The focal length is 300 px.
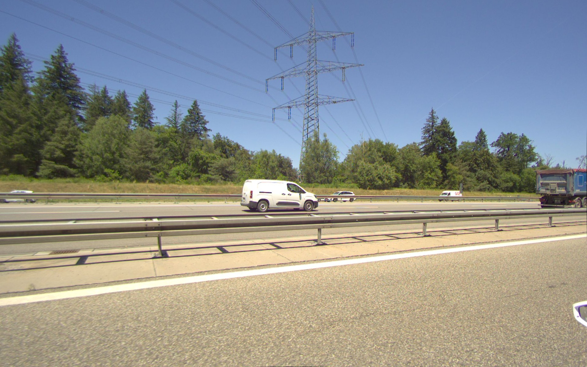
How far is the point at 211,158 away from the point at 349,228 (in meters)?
67.8

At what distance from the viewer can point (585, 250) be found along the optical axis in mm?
7591

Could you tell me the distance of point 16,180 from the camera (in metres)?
45.9

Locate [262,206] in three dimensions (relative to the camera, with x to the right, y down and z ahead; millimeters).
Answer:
(-2045, 1238, 18602)

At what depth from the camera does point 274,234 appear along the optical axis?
9.06 metres

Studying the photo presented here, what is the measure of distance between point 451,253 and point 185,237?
6726 mm

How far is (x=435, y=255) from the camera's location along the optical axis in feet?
22.1

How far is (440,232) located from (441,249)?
2.95 m

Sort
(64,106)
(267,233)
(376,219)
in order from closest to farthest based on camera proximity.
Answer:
(376,219)
(267,233)
(64,106)

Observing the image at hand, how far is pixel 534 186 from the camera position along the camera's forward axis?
81.9 feet

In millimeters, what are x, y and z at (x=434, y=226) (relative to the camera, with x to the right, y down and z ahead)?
(5286, 1493, 11460)

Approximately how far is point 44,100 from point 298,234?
76119 mm

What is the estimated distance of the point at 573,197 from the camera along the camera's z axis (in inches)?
964

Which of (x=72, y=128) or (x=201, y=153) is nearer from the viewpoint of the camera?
(x=72, y=128)

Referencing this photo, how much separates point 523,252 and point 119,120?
77.7 m

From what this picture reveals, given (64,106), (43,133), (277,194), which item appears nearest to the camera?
(277,194)

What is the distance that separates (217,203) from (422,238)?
10.6 meters

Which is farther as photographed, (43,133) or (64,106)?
(64,106)

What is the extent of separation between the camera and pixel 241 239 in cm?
791

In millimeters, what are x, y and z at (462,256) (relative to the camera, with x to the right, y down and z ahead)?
(3677, 1499, 6639)

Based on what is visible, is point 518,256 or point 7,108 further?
point 7,108

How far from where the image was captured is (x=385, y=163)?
79.9m

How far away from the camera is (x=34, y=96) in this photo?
2377 inches
